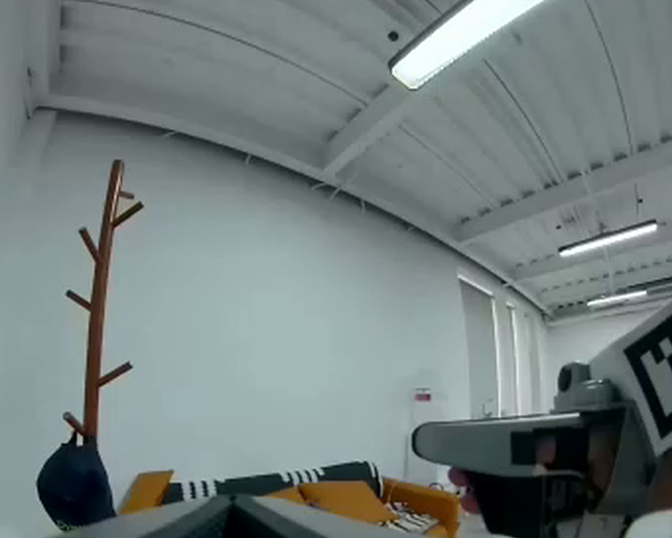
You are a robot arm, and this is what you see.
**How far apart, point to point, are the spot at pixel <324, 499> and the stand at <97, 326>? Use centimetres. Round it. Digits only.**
130

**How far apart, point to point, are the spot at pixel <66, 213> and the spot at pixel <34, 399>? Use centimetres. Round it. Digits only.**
83

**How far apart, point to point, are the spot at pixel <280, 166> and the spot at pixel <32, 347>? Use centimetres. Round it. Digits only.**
176

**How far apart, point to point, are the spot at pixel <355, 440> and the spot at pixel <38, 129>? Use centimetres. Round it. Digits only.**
246

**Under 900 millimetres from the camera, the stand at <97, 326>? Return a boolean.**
true

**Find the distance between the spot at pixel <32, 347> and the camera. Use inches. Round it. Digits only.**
28

